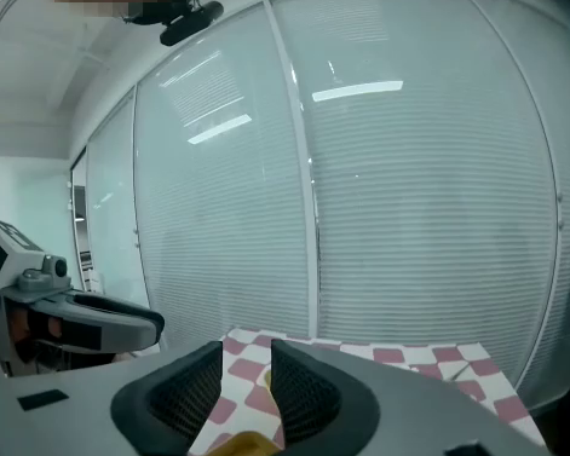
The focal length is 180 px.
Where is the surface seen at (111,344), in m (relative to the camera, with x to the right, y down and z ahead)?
(-0.119, 0.082, 0.076)

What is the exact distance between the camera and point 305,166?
25.14 inches

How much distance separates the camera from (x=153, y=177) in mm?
868

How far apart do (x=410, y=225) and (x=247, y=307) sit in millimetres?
689

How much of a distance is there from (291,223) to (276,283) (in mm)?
239

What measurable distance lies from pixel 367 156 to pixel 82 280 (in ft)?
10.713

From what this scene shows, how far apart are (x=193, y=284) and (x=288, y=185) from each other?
66.1 centimetres

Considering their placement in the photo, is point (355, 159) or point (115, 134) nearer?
point (355, 159)

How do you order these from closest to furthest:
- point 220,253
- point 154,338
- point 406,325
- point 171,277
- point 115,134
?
1. point 154,338
2. point 406,325
3. point 220,253
4. point 171,277
5. point 115,134

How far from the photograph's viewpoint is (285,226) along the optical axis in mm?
674

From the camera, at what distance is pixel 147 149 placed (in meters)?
0.880

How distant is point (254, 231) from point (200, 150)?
0.469 m

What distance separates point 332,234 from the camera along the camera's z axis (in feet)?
2.086

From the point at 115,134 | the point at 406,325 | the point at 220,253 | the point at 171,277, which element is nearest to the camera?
the point at 406,325

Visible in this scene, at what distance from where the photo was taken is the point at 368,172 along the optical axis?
597mm

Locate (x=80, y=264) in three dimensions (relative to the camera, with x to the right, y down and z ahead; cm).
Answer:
(-273.5, 42.7, 149.1)

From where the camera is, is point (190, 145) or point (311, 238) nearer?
point (311, 238)

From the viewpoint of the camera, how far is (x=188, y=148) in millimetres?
787

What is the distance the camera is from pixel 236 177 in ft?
2.361

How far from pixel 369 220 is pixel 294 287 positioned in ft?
1.149

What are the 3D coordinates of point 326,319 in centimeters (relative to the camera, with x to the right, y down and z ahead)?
(16.7, 34.2, 65.1)

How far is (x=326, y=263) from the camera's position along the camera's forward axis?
644 mm

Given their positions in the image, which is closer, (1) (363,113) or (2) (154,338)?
(2) (154,338)
